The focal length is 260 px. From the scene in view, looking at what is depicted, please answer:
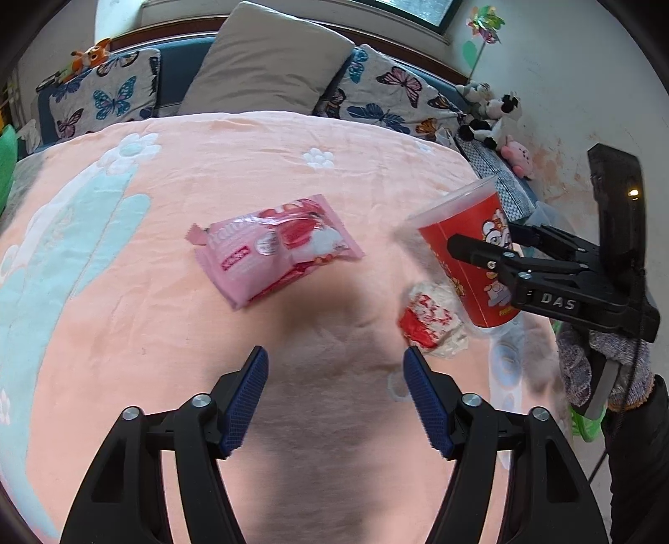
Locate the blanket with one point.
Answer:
(125, 293)

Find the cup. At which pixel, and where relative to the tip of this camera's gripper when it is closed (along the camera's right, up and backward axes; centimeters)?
(472,293), offset (11.1, 2.7, -5.4)

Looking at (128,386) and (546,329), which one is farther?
(546,329)

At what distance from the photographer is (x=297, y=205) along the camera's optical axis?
201 mm

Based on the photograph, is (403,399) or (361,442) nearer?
(361,442)

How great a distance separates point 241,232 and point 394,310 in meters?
0.137

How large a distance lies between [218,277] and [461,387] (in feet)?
0.709

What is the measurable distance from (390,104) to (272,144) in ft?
2.676

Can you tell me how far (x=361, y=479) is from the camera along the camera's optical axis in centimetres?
14.1

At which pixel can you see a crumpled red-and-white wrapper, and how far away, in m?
(432,320), 0.171 m

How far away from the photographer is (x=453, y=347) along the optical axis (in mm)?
168

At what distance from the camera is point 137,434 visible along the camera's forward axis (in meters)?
0.049

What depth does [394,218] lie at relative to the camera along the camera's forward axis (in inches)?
10.68

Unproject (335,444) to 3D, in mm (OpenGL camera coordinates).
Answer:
(1, -108, -150)

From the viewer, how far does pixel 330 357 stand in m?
0.180

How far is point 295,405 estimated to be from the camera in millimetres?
157

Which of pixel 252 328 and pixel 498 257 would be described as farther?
pixel 252 328

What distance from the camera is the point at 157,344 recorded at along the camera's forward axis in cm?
14.8

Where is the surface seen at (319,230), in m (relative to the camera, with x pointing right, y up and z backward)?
(-0.011, 0.042, -0.194)

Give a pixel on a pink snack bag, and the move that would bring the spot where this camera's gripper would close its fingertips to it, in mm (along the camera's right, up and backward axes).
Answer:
(277,247), offset (-39, 61, -46)

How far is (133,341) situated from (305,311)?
0.136 m
